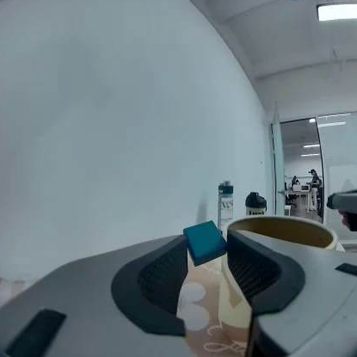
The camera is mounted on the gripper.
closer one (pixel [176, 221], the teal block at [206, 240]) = teal block at [206, 240]
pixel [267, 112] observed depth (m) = 2.104
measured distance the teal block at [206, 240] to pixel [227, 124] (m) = 0.892
